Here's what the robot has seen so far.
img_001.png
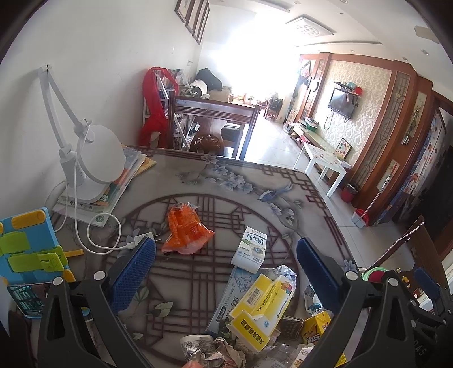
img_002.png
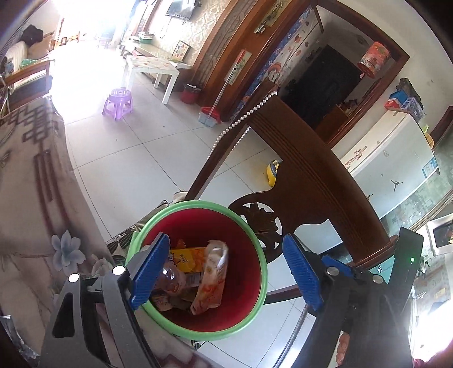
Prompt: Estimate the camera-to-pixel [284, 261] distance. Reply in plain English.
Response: Estimated at 50.8 inches.

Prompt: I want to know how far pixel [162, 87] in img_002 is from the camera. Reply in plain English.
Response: 78.4 inches.

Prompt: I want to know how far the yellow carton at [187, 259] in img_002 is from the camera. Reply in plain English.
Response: Estimated at 14.2 inches.

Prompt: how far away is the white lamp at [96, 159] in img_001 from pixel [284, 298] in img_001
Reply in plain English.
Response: It comes to 19.2 inches.

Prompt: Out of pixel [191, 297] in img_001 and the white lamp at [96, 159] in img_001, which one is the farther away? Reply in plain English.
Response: Probably the white lamp at [96, 159] in img_001.

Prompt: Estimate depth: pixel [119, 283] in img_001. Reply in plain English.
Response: Looks like 2.4 inches.

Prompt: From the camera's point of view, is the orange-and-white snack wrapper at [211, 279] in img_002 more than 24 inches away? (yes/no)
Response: no

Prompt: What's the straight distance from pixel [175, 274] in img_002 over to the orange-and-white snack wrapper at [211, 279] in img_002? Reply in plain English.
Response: Around 2.7 inches.

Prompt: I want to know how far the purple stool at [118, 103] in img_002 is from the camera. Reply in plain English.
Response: Somewhere near 47.9 inches.

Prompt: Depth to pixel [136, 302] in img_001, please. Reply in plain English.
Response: Around 9.1 inches.

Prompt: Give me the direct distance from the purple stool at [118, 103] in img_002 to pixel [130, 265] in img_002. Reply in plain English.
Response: They're about 67.0 inches apart.

